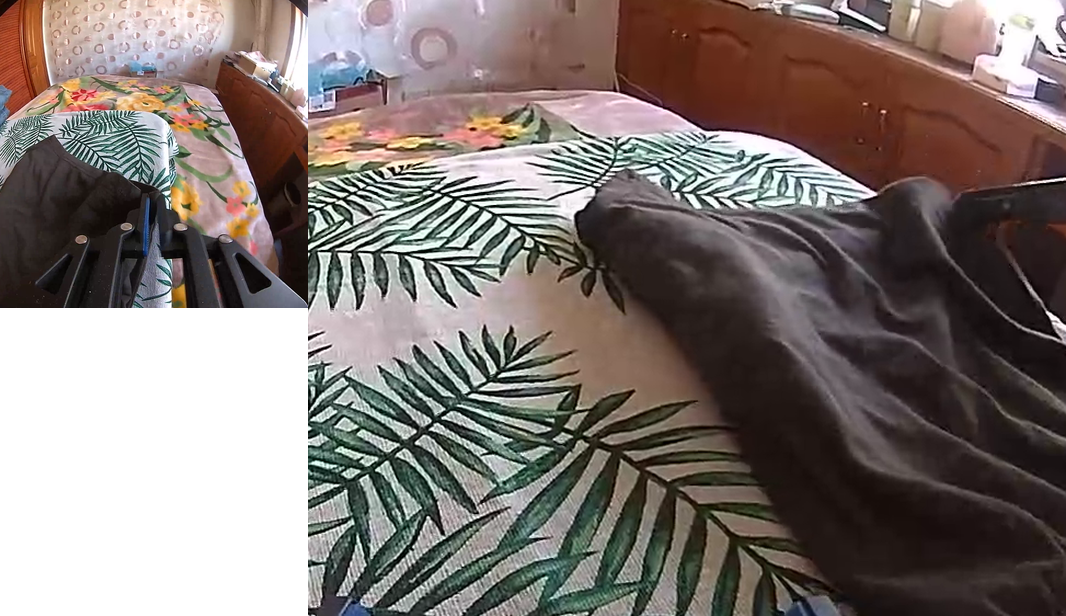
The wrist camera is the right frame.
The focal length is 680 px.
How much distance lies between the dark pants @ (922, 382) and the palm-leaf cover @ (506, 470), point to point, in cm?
15.2 cm

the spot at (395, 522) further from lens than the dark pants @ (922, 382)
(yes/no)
no

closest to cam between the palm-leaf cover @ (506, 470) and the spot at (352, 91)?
the palm-leaf cover @ (506, 470)

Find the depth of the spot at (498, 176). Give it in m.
0.376 m

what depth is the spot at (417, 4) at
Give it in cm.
176.8 cm

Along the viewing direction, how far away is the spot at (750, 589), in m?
0.169 m

